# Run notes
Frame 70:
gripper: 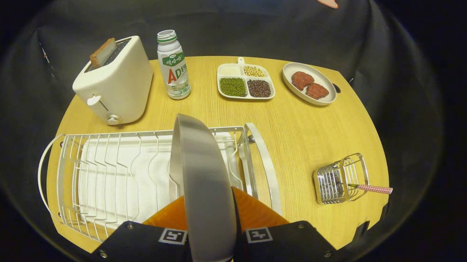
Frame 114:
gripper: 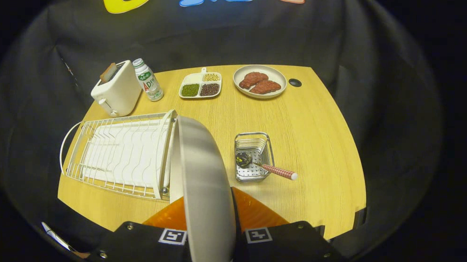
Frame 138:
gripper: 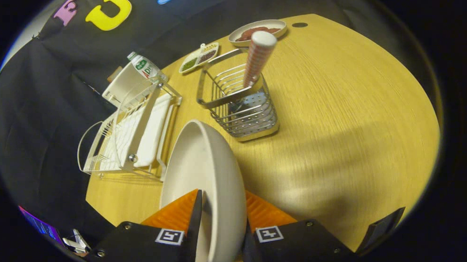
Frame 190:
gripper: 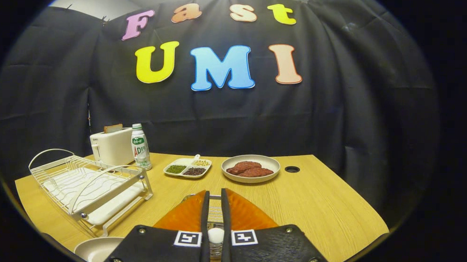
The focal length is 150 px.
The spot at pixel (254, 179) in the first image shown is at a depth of 0.214 meters.
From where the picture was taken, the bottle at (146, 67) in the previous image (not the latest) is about 0.433 meters away.
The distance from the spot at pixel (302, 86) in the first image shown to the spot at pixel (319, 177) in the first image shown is 0.308 meters.
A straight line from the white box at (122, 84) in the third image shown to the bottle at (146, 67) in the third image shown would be 0.118 meters long.
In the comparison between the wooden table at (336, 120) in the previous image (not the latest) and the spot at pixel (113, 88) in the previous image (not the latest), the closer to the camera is the wooden table at (336, 120) in the previous image (not the latest).
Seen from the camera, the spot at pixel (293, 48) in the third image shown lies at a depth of 0.300 meters.
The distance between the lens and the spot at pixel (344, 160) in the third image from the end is 0.357 meters.
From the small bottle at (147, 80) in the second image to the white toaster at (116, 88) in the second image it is 0.117 meters.
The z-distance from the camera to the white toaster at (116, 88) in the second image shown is 0.396 meters.
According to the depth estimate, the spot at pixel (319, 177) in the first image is 0.279 meters from the camera.
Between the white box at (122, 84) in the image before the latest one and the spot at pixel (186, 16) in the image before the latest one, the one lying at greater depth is the spot at pixel (186, 16) in the image before the latest one.
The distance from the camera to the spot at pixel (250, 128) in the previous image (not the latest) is 0.200 meters.
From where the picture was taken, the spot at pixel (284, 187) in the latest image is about 0.398 meters away.
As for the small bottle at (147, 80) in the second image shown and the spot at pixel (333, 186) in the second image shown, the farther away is the small bottle at (147, 80) in the second image shown.
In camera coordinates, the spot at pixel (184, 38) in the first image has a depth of 0.497 meters.
